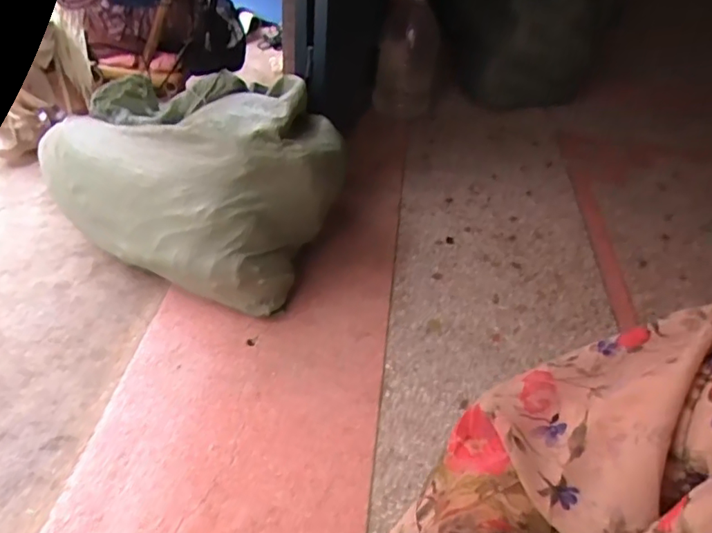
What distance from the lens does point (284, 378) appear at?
3.513 ft

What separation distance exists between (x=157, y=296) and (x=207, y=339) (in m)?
0.23

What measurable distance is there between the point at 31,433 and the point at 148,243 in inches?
16.16

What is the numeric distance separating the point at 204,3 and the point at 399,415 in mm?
1166

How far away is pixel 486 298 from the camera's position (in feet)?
4.33

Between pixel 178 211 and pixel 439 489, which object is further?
pixel 178 211

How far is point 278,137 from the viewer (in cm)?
110.1

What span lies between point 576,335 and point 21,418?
1.18 metres

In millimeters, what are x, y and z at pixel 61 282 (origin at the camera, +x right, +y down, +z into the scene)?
(-686, 36, 1243)

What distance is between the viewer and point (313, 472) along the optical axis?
0.96 metres

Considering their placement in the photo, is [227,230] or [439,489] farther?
[227,230]

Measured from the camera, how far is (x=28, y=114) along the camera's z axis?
4.885 ft

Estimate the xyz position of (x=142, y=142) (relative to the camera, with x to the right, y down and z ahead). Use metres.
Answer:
(-0.443, -0.257, 1.105)

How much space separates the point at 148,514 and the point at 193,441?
14.3cm

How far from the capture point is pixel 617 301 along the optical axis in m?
1.36

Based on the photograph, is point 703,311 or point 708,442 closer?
point 708,442

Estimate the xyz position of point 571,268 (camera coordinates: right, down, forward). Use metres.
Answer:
(0.569, 0.005, 1.408)

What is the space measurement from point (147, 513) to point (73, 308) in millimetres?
541

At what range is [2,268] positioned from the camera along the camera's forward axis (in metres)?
1.32

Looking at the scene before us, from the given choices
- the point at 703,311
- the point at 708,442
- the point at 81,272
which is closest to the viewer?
the point at 708,442

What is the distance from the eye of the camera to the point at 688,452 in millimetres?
235

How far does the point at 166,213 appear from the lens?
107.4 cm

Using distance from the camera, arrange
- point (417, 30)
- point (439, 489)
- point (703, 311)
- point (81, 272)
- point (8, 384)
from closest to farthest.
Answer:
point (703, 311) < point (439, 489) < point (8, 384) < point (81, 272) < point (417, 30)
